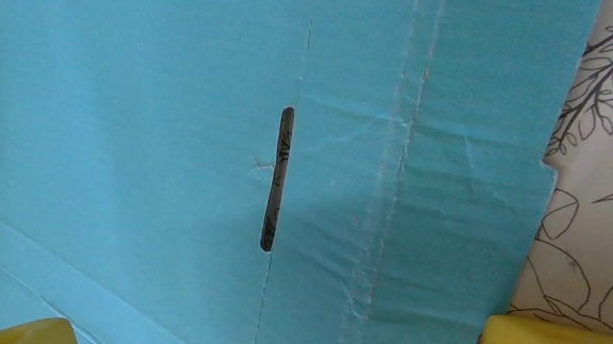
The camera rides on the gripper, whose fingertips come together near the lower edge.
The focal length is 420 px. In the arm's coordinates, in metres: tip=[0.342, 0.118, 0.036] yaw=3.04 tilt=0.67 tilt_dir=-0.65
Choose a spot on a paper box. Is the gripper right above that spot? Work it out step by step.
Paper box: at (133, 58)
Where the gripper would land: (332, 297)
Offset right in the picture: about -0.075 m
Offset up in the picture: about 0.073 m
Picture right, in the arm's axes = (cos(yaw), sin(yaw)) = (cos(3.04), sin(3.04)) = (-0.995, 0.101)
Picture up, in the arm's axes = (-sin(yaw), cos(yaw)) = (-0.101, -0.995)
Move = offset right * picture right + offset up * picture up = -0.075 * (-0.995, 0.101) + 0.073 * (-0.101, -0.995) = (0.067, -0.080) m
Goal = tip + move = (0.342, 0.118) + (0.067, -0.080) = (0.409, 0.038) m
Length of the move = sqrt(0.067^2 + (-0.080)^2) = 0.104 m
Lined up (within 0.02 m)? 0.104 >= 0.02, so no
